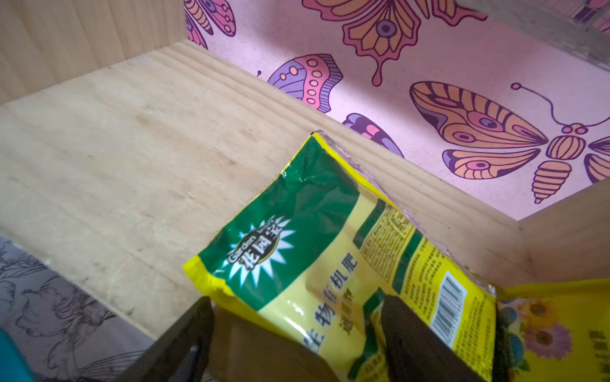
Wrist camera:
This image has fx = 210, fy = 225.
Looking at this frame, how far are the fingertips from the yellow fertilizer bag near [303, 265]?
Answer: about 0.019 metres
